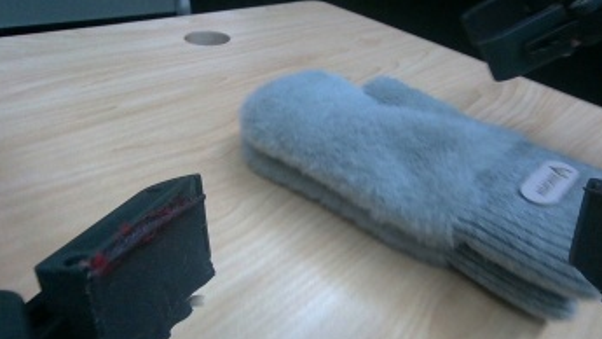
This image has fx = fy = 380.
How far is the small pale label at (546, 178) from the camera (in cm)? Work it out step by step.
Physical span: about 1.7 cm
Opposite edges: (537, 169), (562, 195)
Span in pixels = sqrt((562 - 537)^2 + (195 - 169)^2) = 36 px
Depth = focal length * physical span / span in pixels = 380 * 1.7 / 36 = 17.9 cm
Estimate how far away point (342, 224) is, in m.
0.218
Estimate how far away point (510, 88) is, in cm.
42.1
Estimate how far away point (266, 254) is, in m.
0.195
